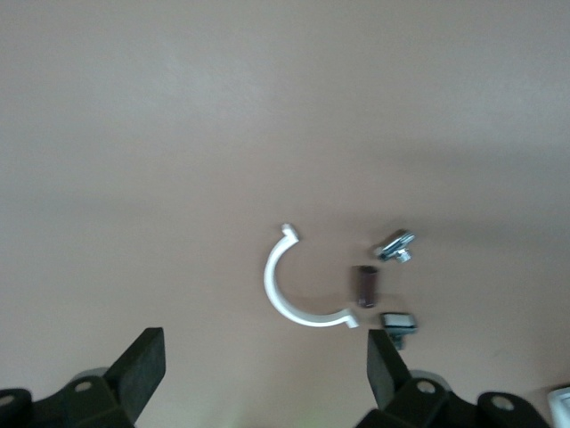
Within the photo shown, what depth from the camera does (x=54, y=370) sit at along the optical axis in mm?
659

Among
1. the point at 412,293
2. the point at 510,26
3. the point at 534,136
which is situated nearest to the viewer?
the point at 510,26

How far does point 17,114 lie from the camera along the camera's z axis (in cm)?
52.7

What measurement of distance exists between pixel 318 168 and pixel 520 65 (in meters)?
0.30

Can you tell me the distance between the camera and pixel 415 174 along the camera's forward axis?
0.50m

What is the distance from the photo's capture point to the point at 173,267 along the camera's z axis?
57.7cm

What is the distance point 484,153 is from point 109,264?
61.6 cm

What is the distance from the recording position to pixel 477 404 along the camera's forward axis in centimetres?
10.5

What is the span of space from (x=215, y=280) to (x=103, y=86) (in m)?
0.34

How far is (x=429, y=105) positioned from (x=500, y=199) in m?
0.17

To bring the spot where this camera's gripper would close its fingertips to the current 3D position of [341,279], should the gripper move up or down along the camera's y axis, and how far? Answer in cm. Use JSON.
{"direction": "down", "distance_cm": 3.7}

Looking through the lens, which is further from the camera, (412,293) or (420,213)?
(412,293)

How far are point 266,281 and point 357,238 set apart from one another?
15.9 centimetres

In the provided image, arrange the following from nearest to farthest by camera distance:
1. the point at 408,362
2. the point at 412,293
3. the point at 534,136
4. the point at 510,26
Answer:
1. the point at 510,26
2. the point at 534,136
3. the point at 412,293
4. the point at 408,362

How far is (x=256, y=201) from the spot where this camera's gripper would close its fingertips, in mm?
382

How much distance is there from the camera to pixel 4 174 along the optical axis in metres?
0.56

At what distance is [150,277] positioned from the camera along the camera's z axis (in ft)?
1.92

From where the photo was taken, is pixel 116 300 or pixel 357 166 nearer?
pixel 357 166

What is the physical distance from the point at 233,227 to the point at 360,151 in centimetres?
22.7

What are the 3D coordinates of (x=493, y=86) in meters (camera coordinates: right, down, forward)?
(0.279, -0.177, 0.463)

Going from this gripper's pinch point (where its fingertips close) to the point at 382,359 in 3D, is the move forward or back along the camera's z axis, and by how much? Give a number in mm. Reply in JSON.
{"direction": "back", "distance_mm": 38}

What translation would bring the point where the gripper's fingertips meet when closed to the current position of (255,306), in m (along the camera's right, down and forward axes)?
(-0.045, 0.087, 0.420)

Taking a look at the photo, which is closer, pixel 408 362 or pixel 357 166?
pixel 357 166

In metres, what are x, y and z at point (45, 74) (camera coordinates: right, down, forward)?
(-0.358, -0.212, 0.506)

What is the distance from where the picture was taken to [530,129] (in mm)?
474

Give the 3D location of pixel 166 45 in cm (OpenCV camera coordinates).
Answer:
(-17.1, -24.2, 48.2)

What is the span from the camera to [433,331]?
1.872ft
